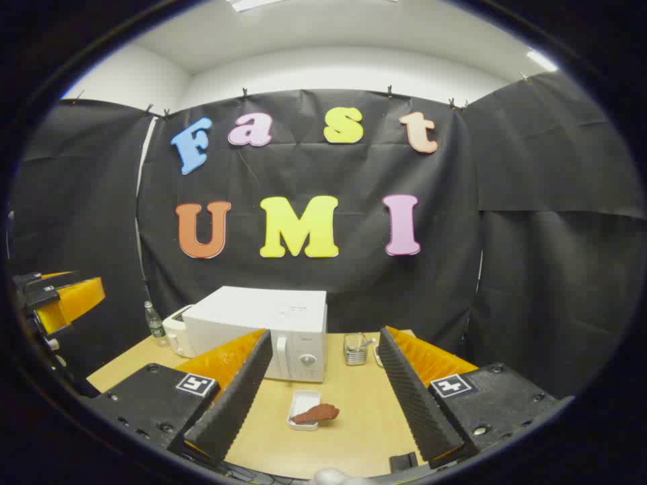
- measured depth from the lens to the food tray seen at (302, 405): 414 mm
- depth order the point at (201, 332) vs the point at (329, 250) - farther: The point at (329, 250)
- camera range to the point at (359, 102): 903 mm
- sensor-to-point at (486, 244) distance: 842 mm
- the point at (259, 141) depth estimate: 933 mm
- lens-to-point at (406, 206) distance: 926 mm
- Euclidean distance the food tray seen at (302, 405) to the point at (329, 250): 726 mm
